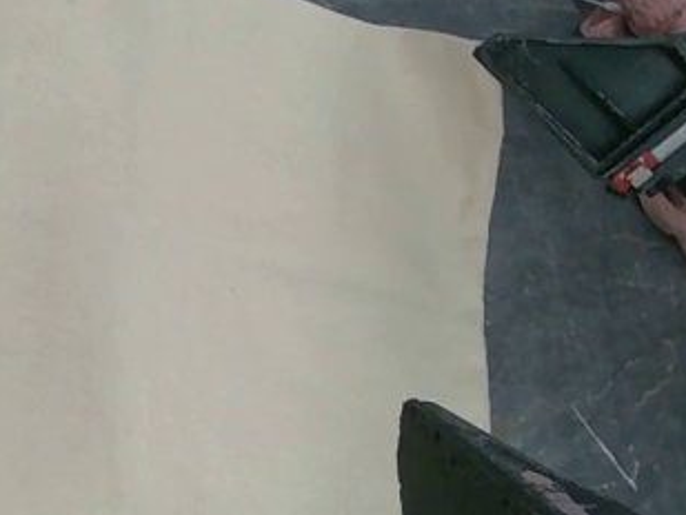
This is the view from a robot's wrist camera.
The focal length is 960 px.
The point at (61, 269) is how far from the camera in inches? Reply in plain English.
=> It's roughly 14.6 inches from the lens.
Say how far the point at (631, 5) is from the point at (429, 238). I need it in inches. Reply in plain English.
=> Estimated: 8.5 inches.
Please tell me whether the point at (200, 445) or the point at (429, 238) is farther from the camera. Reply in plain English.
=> The point at (429, 238), by depth.
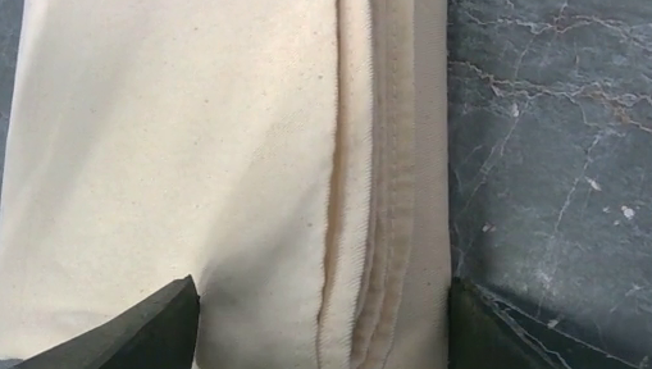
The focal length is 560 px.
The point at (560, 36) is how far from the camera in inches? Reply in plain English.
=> It's roughly 6.0 inches from the lens.
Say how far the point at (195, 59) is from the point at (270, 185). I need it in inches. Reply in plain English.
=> Estimated: 2.0 inches.
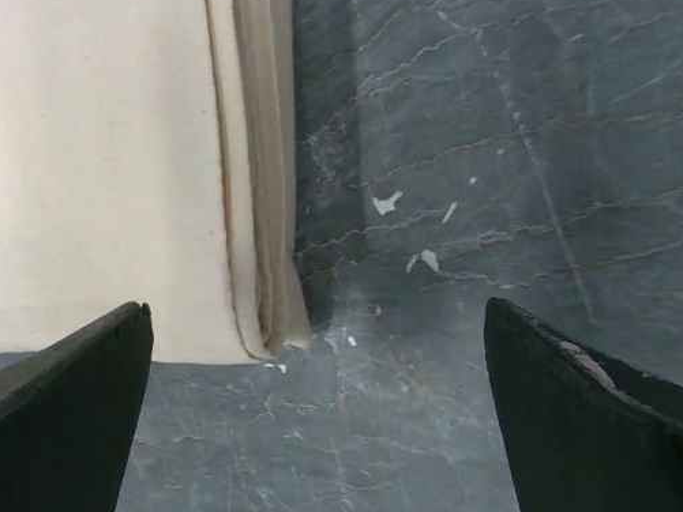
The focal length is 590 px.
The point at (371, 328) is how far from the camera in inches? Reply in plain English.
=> It's roughly 8.4 inches from the lens.
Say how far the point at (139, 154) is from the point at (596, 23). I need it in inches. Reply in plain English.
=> Estimated: 5.8 inches.
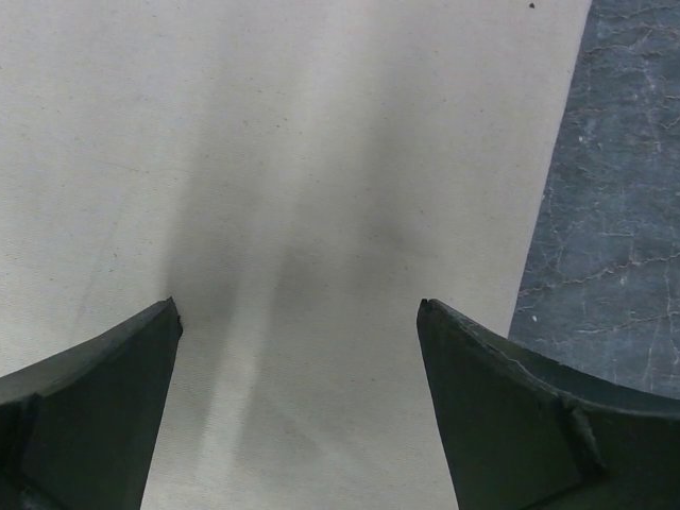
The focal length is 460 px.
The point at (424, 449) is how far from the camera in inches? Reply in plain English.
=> It's roughly 6.6 inches from the lens.
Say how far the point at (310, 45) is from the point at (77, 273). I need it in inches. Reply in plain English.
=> Estimated: 4.2 inches.
